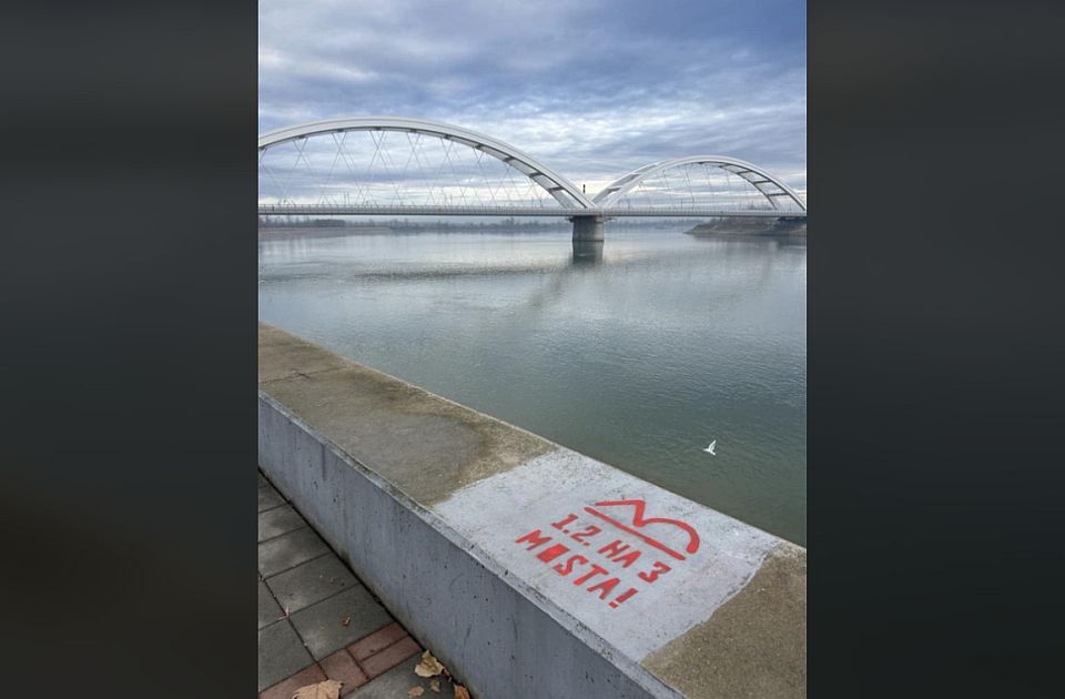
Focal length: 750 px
From the lens, the paving stone @ x=332, y=618 is about ten feet away.
